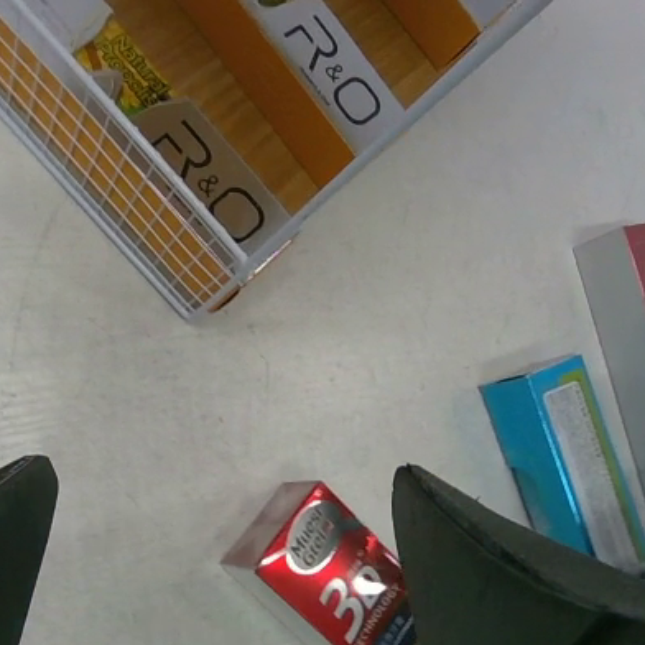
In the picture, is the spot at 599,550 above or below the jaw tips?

below

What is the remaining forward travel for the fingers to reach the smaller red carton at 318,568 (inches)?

2.0

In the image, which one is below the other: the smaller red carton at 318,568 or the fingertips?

the smaller red carton at 318,568

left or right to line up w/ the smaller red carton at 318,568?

right

